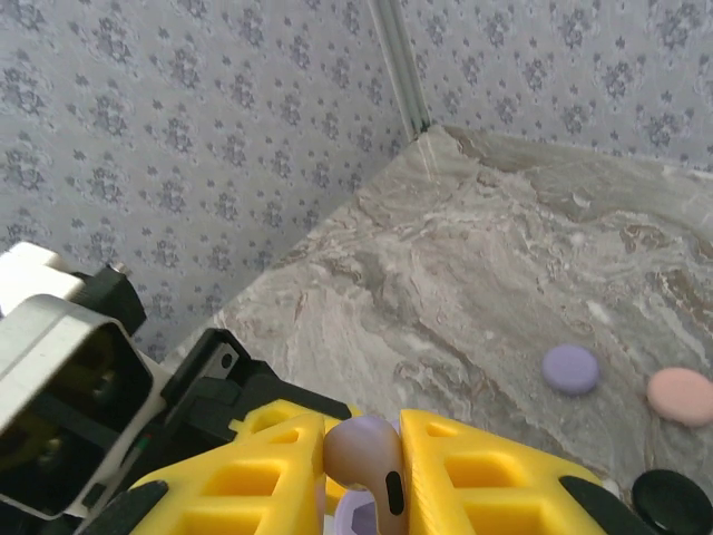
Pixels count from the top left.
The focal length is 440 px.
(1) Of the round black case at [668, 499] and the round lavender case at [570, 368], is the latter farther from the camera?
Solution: yes
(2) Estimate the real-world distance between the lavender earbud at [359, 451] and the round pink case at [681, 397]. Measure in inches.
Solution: approximately 15.3 inches
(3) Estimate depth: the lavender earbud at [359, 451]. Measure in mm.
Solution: approximately 85 millimeters
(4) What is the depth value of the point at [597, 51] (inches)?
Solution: approximately 21.7 inches
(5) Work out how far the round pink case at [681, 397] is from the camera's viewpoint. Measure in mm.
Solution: approximately 358 millimeters
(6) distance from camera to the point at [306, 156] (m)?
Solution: approximately 0.747 meters
